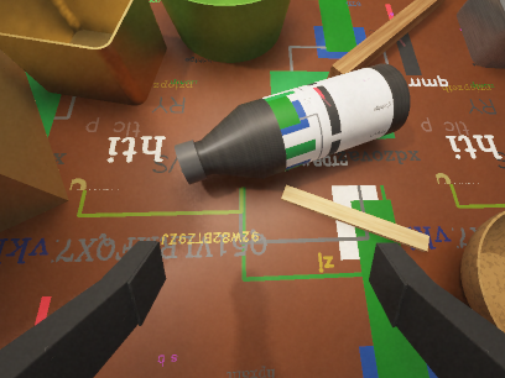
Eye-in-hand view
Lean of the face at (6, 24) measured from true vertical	0 deg
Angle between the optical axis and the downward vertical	19 deg
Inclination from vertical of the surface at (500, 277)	90 deg
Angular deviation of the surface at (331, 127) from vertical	47 deg
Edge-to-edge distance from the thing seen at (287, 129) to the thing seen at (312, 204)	0.012 m
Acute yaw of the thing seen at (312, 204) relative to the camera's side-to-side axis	21 deg
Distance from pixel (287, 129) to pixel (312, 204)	0.067 m
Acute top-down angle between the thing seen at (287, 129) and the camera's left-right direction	21 deg
